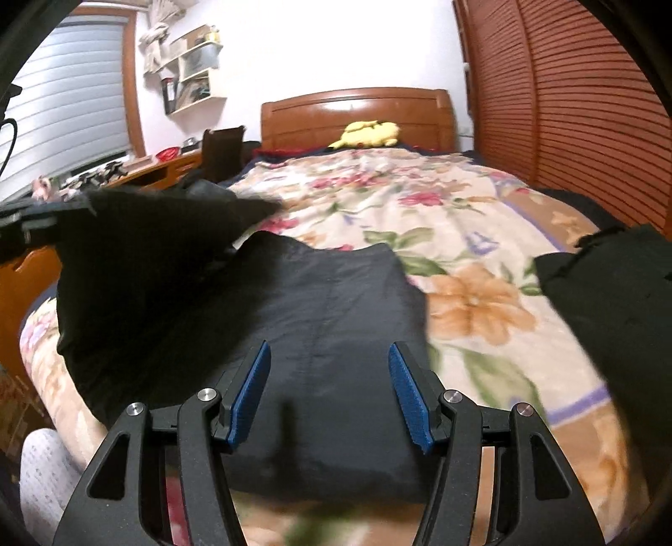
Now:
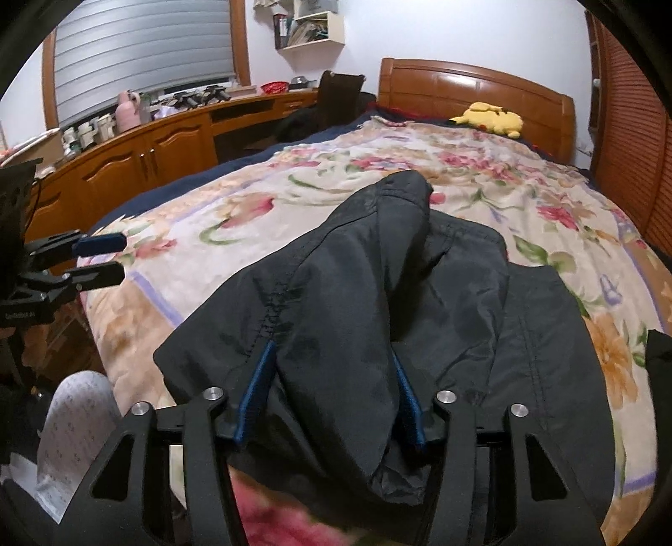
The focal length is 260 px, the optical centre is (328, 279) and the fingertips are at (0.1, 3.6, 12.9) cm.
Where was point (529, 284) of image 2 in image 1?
[342, 263]
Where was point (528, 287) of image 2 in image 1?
[340, 265]
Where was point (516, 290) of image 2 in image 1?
[324, 271]
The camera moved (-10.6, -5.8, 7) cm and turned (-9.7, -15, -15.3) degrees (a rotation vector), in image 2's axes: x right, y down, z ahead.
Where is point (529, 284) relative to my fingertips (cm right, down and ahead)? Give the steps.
Match in image 1: (342, 263)
Lens distortion: too large to triangulate
Depth ≈ 22.5 cm
Right of the camera ≈ 22.4 cm
Down from the camera ≈ 0.7 cm
From the fingertips = (right, down, depth) − fingertips = (22.4, 0.7, 22.5) − (0.1, 3.6, 12.9) = (22.3, -2.9, 9.6) cm
Between the fingers? no
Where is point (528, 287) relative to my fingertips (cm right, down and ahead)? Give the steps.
Match in image 1: (340, 265)
Lens distortion: too large to triangulate
Depth ≈ 22.1 cm
Right of the camera ≈ 21.9 cm
Down from the camera ≈ 0.9 cm
From the fingertips = (right, down, depth) − fingertips = (21.9, 0.9, 22.1) − (0.1, 3.6, 12.9) = (21.8, -2.7, 9.2) cm
Between the fingers? no
